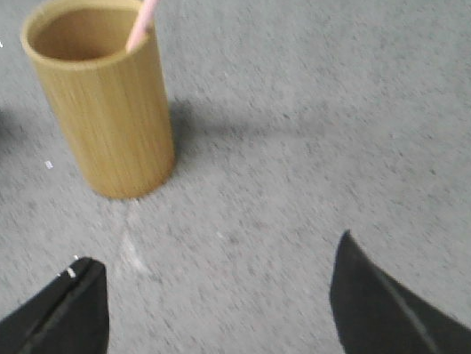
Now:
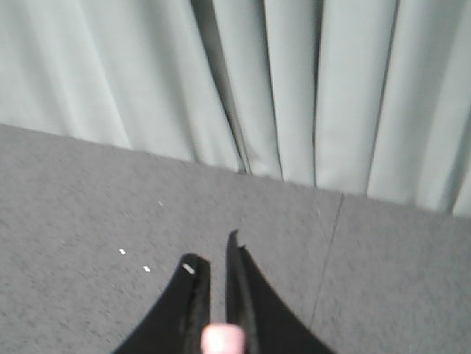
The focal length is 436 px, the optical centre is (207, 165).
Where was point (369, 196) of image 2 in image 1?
out of view
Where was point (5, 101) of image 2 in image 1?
out of view
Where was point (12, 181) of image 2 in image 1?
out of view
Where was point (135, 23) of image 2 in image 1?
out of view
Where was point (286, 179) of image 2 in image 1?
out of view
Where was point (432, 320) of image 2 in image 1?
[281, 2]
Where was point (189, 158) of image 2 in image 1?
out of view
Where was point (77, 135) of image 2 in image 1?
out of view
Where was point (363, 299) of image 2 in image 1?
[222, 0]
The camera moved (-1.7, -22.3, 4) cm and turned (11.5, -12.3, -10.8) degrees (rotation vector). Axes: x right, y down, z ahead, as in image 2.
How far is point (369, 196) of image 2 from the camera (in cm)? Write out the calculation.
Match in image 1: out of view, so can't triangulate
Depth by eye: about 61.8 cm
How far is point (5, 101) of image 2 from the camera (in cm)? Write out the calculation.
Match in image 1: out of view, so can't triangulate
Depth by eye: about 79.4 cm
